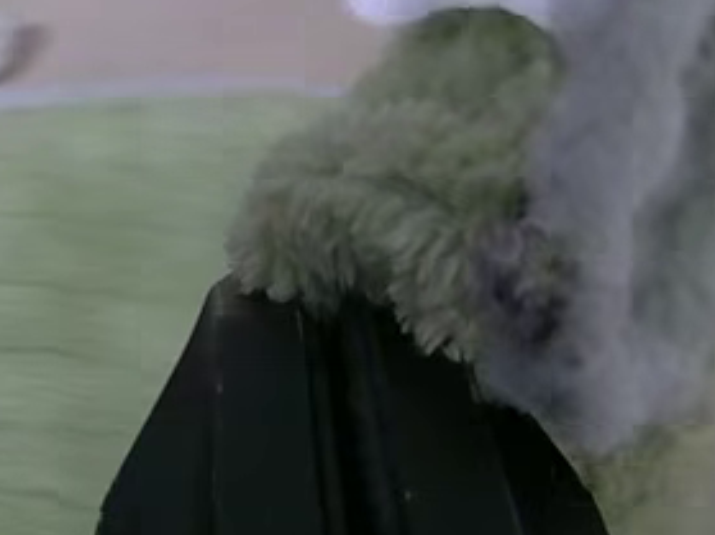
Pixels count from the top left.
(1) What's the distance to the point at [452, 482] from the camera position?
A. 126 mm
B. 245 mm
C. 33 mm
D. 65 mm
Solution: D. 65 mm
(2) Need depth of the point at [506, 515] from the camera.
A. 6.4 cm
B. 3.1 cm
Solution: A. 6.4 cm
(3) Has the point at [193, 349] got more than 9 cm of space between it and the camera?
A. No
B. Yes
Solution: A. No
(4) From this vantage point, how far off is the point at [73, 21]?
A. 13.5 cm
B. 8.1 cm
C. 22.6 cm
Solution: C. 22.6 cm
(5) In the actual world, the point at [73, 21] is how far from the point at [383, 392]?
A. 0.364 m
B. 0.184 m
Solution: B. 0.184 m
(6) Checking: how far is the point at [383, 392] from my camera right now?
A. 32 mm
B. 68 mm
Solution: B. 68 mm
